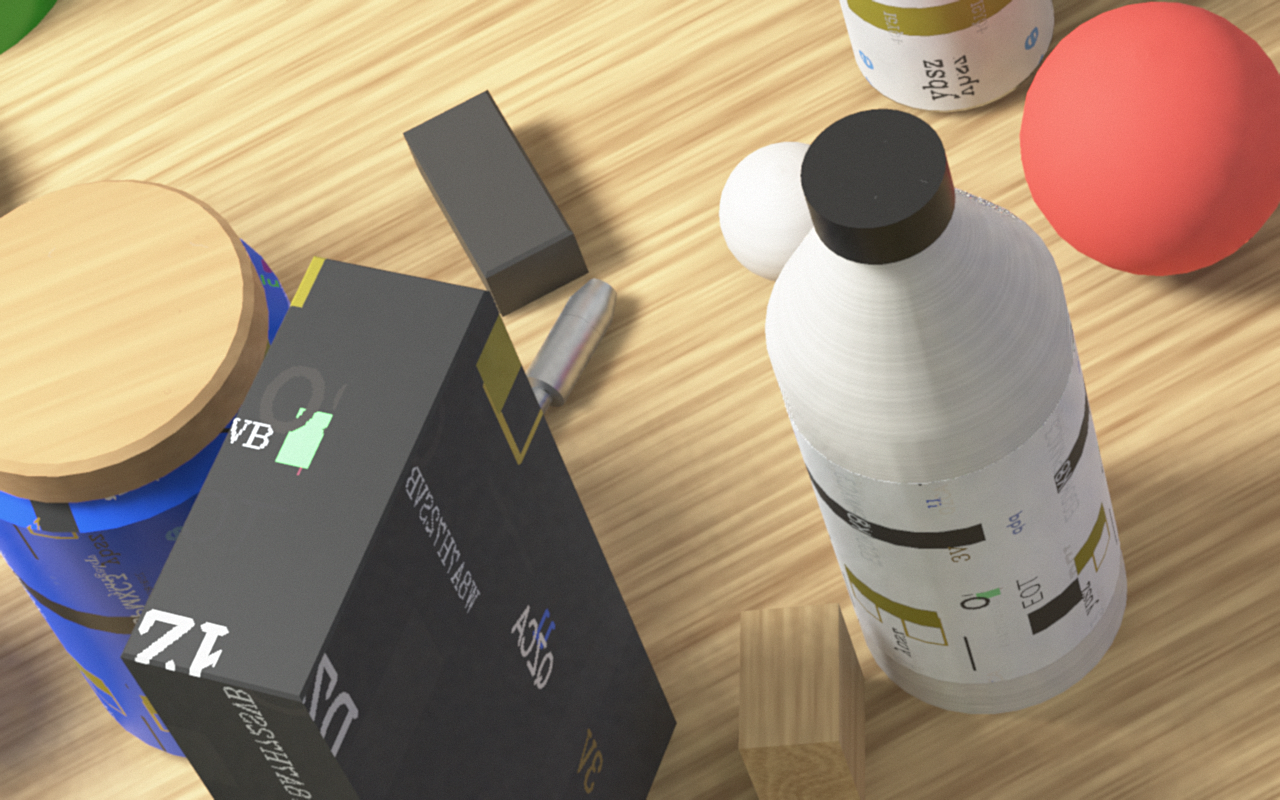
What is the distance between the camera and the bottle @ (945, 424) (centimetres)? Just the number.
81.7
Now find how far the bottle @ (945, 424) is from the ball @ (1154, 138). I need it in centimetres. Just the number.
13.8
Of the two, the ball @ (1154, 138) and the box @ (396, 575), which is closest to the camera?
box
More than 46 cm between the camera and the plug @ (571, 343)?
Yes.
How far would I have to move to get from the box @ (396, 575) to the plug @ (571, 343) in a straight line (centimetres)? Just the number.
22.6
For this image, determine the depth of point (287, 246). I need it in centimetres. Just the number.
103.9
I'd like the distance from the camera to point (783, 250). I need it in centimetres. Just the number.
97.2
